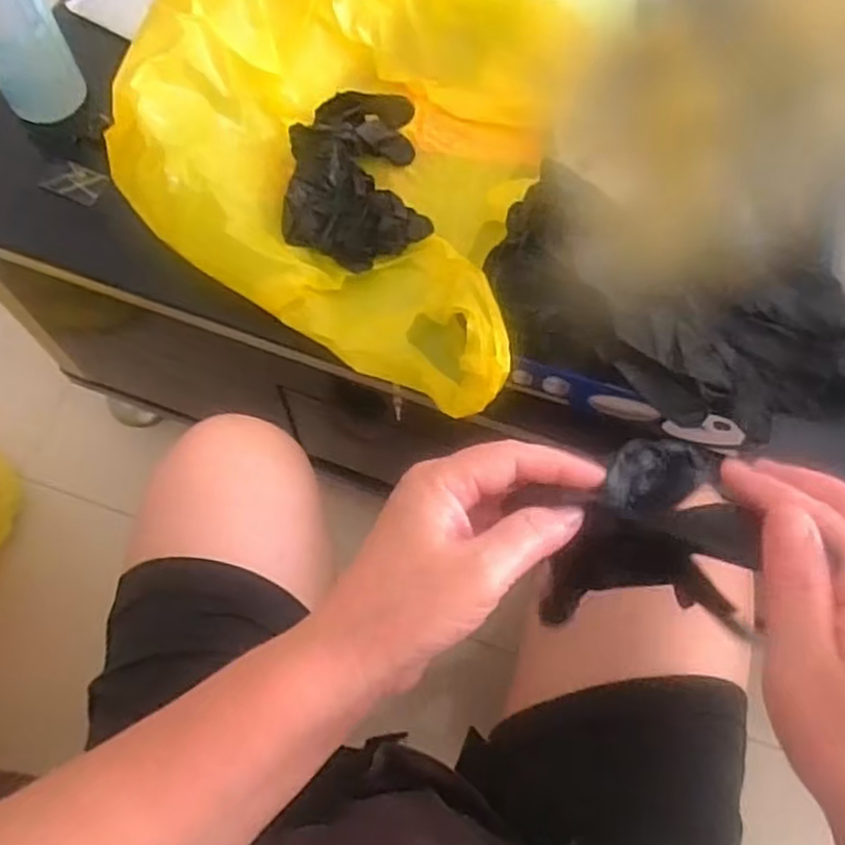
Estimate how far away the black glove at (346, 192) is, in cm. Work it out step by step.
Edges: (357, 91), (357, 273)
Real size ≈ 14.1 cm
Size in pixels = 273 - 91 = 182 px
Focal length ≈ 750 px
Distance from the camera = focal length × real size / size in pixels = 750 × 14.1 / 182 = 58.1 cm
